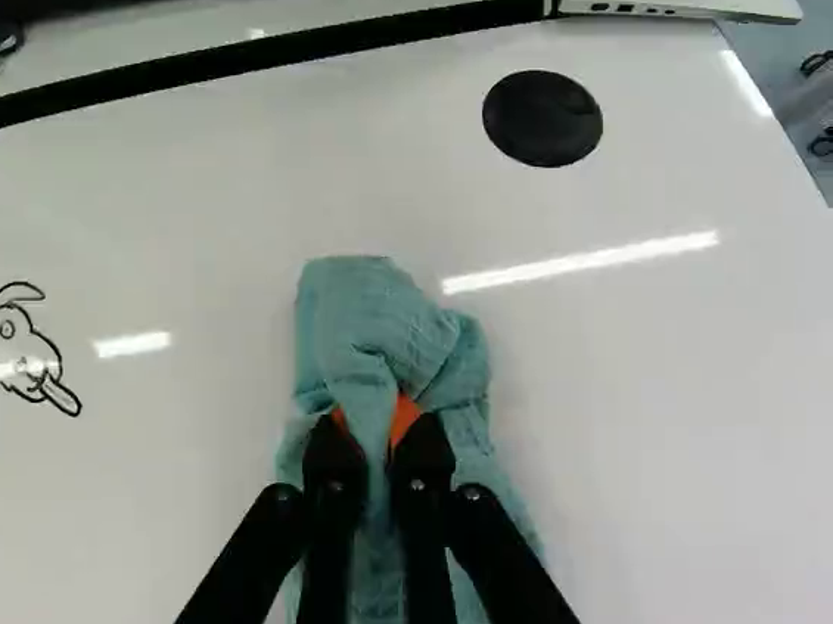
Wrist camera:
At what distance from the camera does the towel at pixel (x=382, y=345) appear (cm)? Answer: Roughly 15.4 centimeters.
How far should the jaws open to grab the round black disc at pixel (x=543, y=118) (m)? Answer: Roughly 0.091 meters.
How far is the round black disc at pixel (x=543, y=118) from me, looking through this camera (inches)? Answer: Roughly 10.4 inches.
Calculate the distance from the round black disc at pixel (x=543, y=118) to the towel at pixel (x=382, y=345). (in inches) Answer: Roughly 9.5 inches.
